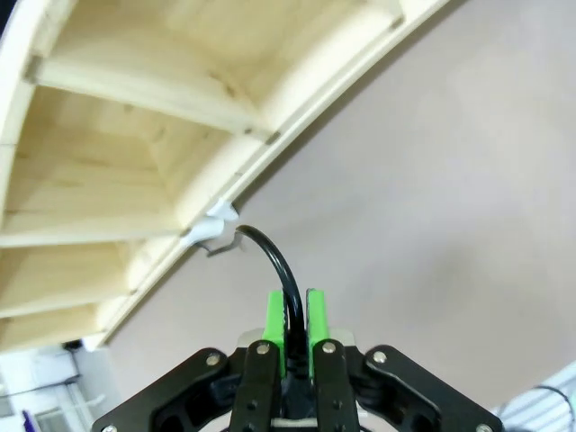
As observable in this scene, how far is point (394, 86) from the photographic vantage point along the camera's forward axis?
350mm

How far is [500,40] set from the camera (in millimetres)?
278

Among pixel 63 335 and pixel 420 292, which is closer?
pixel 420 292

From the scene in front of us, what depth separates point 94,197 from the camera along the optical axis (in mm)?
348

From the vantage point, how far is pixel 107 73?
0.184 metres

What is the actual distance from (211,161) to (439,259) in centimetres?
30.1

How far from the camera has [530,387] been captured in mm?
265

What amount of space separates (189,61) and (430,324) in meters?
0.395

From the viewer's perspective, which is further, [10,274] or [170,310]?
[170,310]

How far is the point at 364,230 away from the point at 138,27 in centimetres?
34.0

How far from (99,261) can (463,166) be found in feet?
1.856

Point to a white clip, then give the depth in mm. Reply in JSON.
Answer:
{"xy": [214, 226], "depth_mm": 478}

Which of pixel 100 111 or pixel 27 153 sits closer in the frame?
pixel 27 153

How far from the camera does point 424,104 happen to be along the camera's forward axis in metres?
0.334

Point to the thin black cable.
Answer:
(272, 255)

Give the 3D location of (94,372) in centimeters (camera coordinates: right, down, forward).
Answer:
(-178.5, 137.5, 240.8)

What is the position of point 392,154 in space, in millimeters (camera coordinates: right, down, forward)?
(120, -79, 356)

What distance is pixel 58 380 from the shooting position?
2494mm

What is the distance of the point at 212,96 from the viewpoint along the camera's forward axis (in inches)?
11.41
